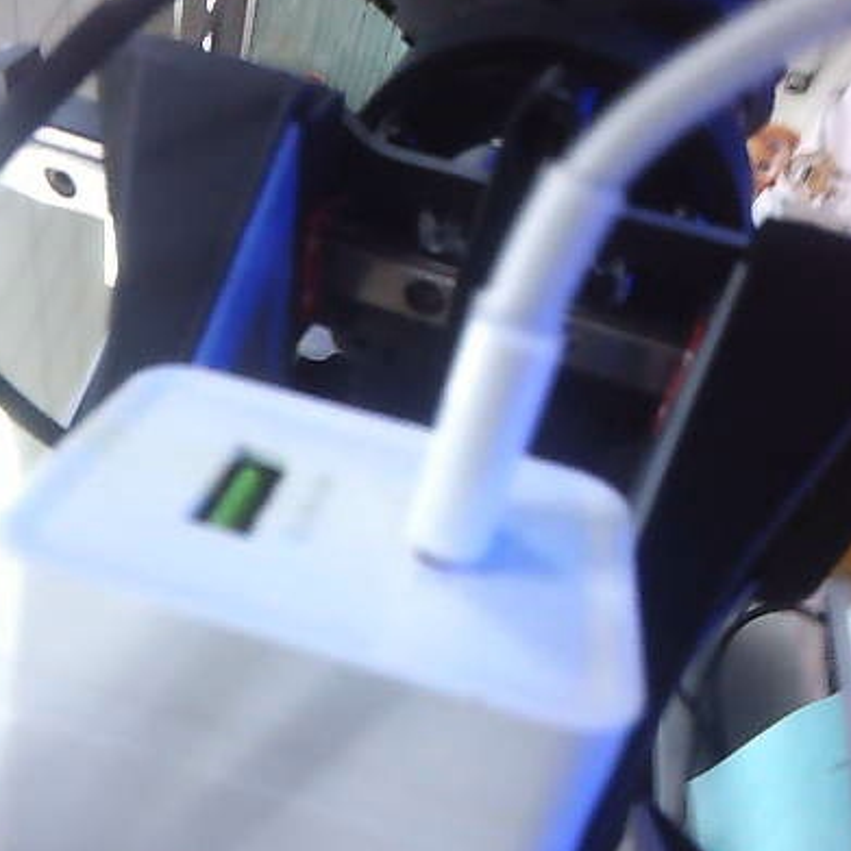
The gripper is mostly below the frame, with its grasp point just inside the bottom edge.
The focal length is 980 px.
Prompt: Please find the distance between the white charger at (x=307, y=769) and the gripper's fingertips. [millimeters]
Response: Distance is 34 millimeters.

